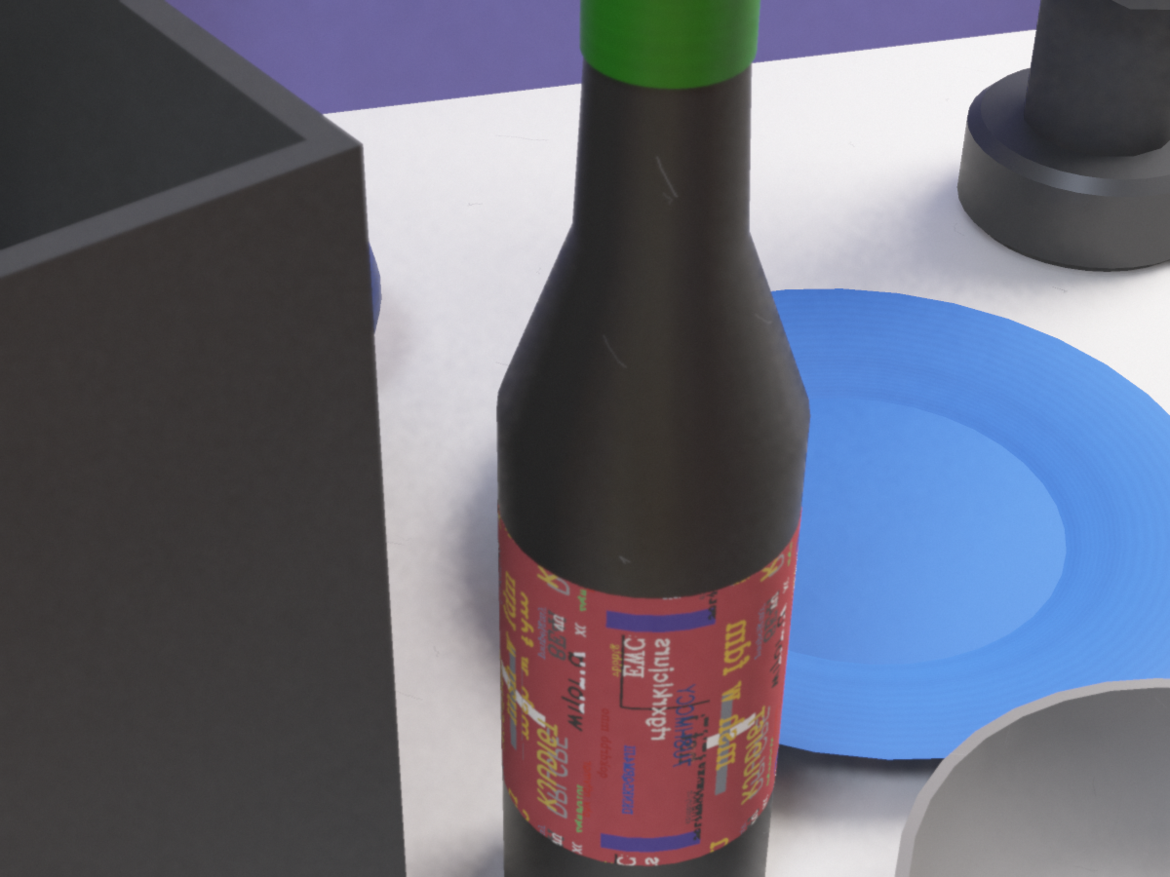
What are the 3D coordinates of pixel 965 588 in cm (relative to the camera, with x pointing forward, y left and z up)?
(56.5, -10.1, -4.0)

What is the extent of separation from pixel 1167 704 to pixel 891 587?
0.299 ft

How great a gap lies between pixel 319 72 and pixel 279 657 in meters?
0.559

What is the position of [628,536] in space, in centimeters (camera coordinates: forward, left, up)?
(38.7, -0.8, -1.8)

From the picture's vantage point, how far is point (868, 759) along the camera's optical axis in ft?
1.709

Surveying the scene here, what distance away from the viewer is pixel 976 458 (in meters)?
0.609

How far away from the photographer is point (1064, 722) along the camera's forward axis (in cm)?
49.2

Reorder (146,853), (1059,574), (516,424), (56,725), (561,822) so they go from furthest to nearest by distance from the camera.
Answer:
(1059,574) → (561,822) → (516,424) → (146,853) → (56,725)

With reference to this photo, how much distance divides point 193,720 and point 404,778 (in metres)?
0.160

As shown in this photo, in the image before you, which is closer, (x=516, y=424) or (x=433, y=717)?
(x=516, y=424)

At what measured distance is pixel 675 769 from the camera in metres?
0.425

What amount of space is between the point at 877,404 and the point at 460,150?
201 mm

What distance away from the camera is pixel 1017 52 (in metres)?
0.813

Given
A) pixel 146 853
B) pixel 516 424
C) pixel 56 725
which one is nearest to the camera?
pixel 56 725

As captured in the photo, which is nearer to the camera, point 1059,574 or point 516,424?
point 516,424

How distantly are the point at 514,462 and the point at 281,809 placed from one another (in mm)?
77

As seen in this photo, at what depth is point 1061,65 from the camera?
674 mm

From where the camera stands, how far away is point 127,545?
33.0 cm

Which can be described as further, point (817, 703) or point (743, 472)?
point (817, 703)

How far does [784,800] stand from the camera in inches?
20.08

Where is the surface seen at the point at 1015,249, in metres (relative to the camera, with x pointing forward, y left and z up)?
(0.699, -0.142, 0.062)

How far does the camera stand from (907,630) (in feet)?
1.809
